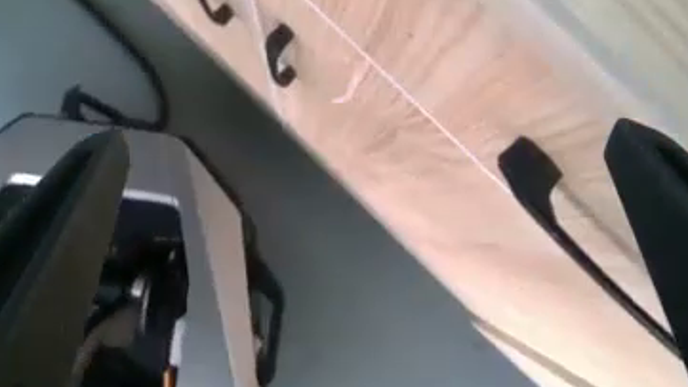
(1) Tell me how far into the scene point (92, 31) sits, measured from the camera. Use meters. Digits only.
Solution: 1.071
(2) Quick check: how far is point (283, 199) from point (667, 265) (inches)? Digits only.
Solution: 40.5
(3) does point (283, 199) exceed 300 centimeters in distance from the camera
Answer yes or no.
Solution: no
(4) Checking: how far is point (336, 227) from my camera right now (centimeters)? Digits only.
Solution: 113.2
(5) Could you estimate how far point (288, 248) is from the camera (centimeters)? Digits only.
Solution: 111.6
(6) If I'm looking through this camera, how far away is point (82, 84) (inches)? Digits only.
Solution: 42.1
